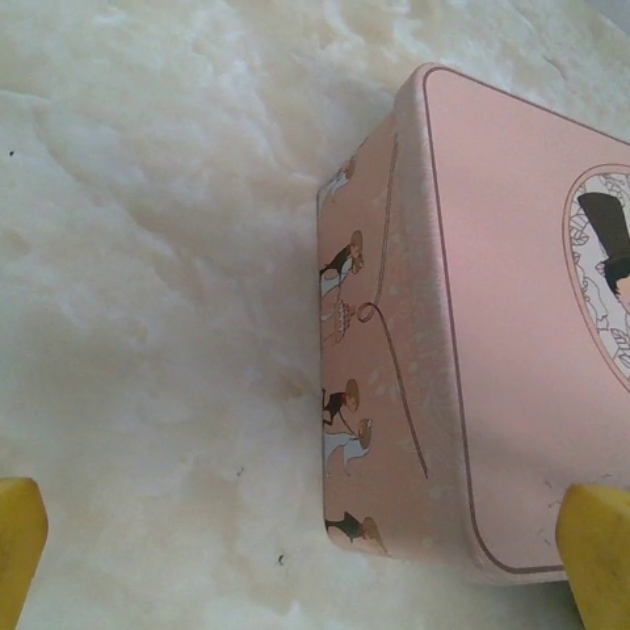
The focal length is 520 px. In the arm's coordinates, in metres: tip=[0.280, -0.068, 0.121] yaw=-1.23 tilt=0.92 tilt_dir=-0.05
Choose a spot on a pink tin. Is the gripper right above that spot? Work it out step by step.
Pink tin: at (523, 268)
Spot straight below the gripper: (162, 512)
Gap right in the picture ≈ 0.095 m
Gap up in the picture ≈ 0.079 m
Picture right, in the arm's axes = (cos(yaw), sin(yaw)) = (cos(-1.23), sin(-1.23)) = (0.334, -0.942)
Picture up, in the arm's axes = (-sin(yaw), cos(yaw)) = (0.942, 0.334)
Move = gap right * picture right + gap up * picture up = 0.095 * (0.334, -0.942) + 0.079 * (0.942, 0.334) = (0.106, -0.063) m
Target = tip + move = (0.280, -0.068) + (0.106, -0.063) = (0.386, -0.131) m
Distance to move = sqrt(0.106^2 + (-0.063)^2) = 0.123 m
Lined up (within 0.02 m)? 0.123 >= 0.02, so no
